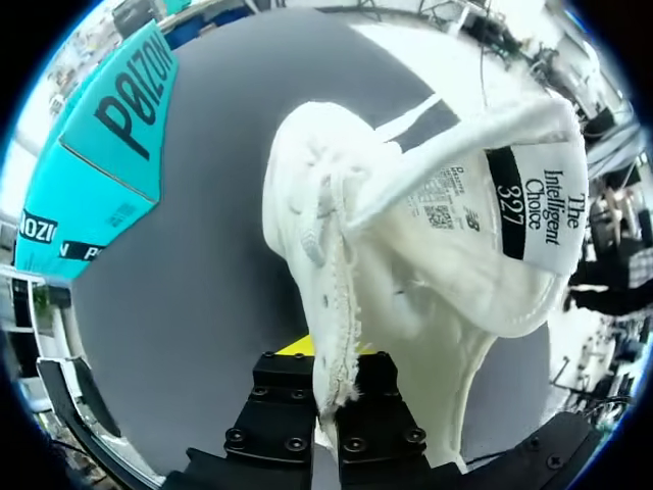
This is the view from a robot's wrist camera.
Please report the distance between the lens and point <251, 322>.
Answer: Approximately 0.171m
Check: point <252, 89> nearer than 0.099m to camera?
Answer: No
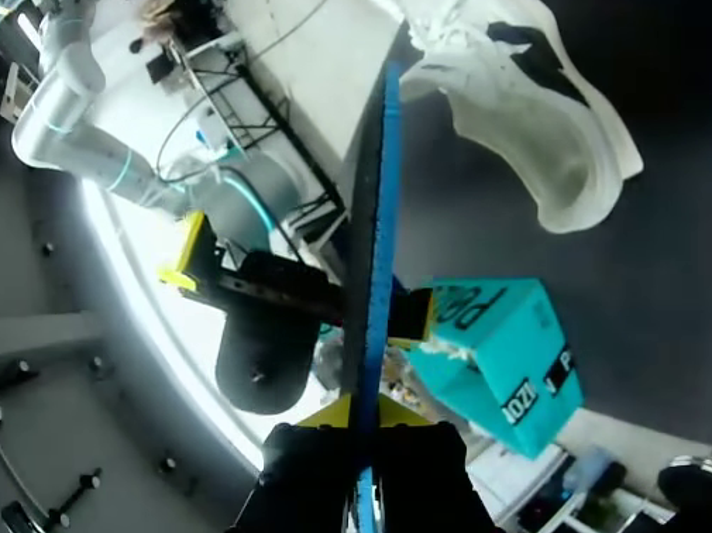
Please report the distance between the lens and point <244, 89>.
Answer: Approximately 3.204m
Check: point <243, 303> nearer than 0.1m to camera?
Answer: No
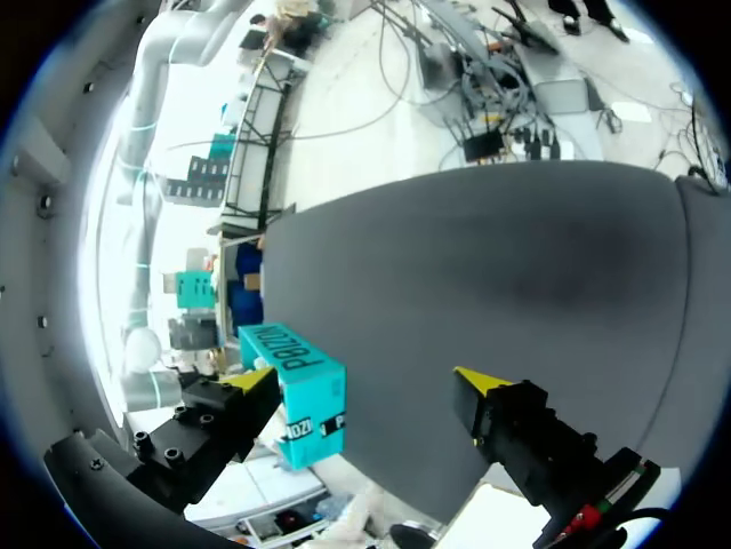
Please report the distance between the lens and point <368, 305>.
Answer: Approximately 0.483m
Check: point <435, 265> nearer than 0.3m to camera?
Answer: No
